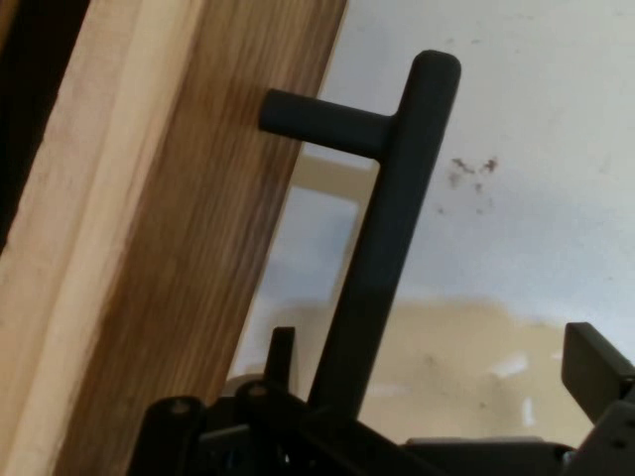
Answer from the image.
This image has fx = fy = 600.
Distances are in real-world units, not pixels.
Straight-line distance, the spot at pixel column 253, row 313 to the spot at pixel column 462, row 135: 11 cm.
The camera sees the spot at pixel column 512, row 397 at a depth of 22 cm.
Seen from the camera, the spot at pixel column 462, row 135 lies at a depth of 24 cm.
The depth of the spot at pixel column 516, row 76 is 24 cm.
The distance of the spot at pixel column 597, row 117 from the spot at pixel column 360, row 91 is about 9 cm.
